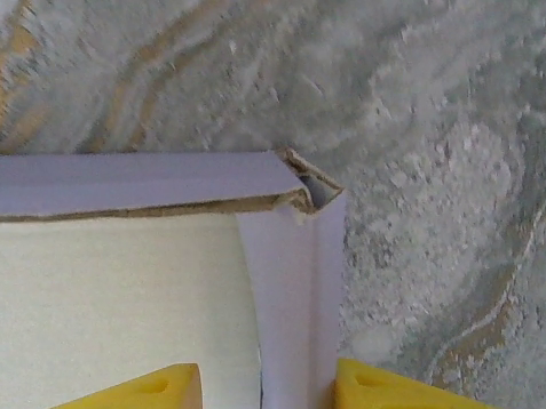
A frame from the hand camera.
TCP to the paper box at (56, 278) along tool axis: 2.3 centimeters
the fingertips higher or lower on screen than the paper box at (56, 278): lower
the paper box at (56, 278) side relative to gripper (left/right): left
